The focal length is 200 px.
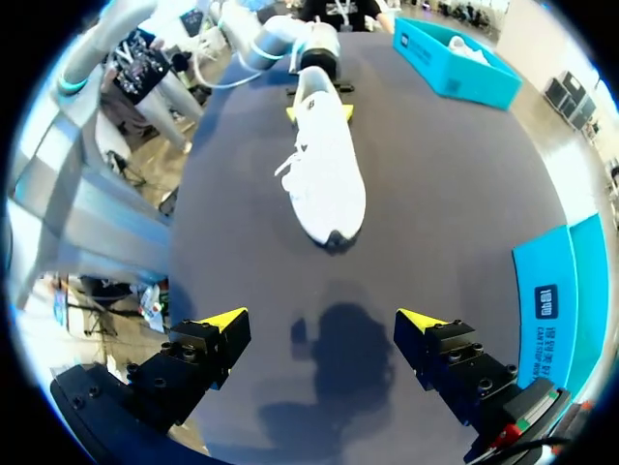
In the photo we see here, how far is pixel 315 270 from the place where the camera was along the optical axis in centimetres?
28.4

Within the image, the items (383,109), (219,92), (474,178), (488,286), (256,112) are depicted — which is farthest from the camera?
(219,92)

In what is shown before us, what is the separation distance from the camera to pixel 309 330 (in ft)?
0.857

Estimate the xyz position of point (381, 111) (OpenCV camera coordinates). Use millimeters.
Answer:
(123, -265, 357)

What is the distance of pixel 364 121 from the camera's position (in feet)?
1.154

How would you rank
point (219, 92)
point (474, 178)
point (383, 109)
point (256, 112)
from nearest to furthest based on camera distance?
point (474, 178) → point (383, 109) → point (256, 112) → point (219, 92)

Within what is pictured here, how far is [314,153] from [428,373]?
0.248 m

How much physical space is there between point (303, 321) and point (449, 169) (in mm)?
356

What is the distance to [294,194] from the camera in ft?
0.812

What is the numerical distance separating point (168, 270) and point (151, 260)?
0.385 metres

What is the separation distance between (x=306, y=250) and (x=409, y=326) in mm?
212

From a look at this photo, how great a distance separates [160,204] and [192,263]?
2.995 ft

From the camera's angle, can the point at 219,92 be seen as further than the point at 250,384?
Yes

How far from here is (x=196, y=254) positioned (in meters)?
0.312

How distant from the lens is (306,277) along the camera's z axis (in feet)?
0.926

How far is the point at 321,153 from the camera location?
0.792ft

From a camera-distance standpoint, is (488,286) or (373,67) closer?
(488,286)

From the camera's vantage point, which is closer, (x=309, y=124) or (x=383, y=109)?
(x=309, y=124)

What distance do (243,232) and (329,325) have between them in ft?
0.641

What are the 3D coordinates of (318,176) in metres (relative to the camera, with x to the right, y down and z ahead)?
(-0.005, -0.075, 0.240)

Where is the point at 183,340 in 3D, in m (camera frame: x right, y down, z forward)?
(-0.060, 0.044, 0.064)

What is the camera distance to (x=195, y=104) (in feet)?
4.006

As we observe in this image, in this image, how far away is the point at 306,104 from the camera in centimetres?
26.0
